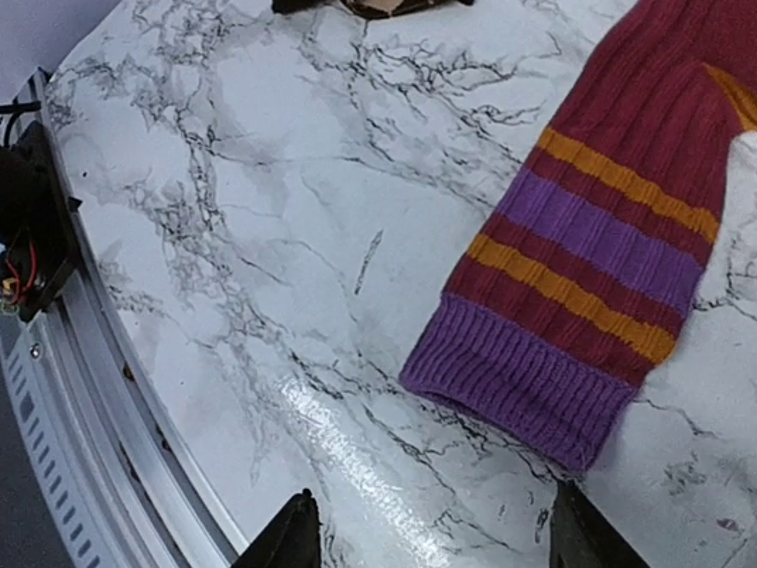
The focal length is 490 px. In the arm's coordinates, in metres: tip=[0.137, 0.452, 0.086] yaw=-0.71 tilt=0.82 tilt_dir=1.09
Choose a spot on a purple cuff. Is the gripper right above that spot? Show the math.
Purple cuff: at (476, 363)
Where the gripper would land: (481, 481)
Error right in the image ≈ 0.000 m
Error up in the image ≈ 0.043 m
Image right, in the arm's axes = (cos(yaw), sin(yaw)) = (cos(-0.71), sin(-0.71)) = (0.758, -0.652)
Image up, in the arm's axes = (-sin(yaw), cos(yaw)) = (0.652, 0.758)
Move = error right × image right + error up × image up = 0.000 × (0.758, -0.652) + 0.043 × (0.652, 0.758) = (0.028, 0.033) m
New position = tip + move = (0.137, 0.452) + (0.028, 0.033) = (0.165, 0.485) m
Distance to move = √(0.028² + 0.033²) = 0.043 m
Lined up (within 0.02 m)? 0.043 ≥ 0.02, so no
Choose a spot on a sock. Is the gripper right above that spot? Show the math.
Sock: at (568, 296)
Where the gripper would land: (481, 481)
Error right in the image ≈ 0.035 m
Error up in the image ≈ 0.064 m
Image right, in the arm's axes = (cos(yaw), sin(yaw)) = (cos(-0.71), sin(-0.71)) = (0.758, -0.652)
Image up, in the arm's axes = (-sin(yaw), cos(yaw)) = (0.652, 0.758)
Move = error right × image right + error up × image up = 0.035 × (0.758, -0.652) + 0.064 × (0.652, 0.758) = (0.068, 0.026) m
New position = tip + move = (0.137, 0.452) + (0.068, 0.026) = (0.205, 0.478) m
Distance to move = √(0.068² + 0.026²) = 0.073 m
Lined up (within 0.02 m)? 0.073 ≥ 0.02, so no
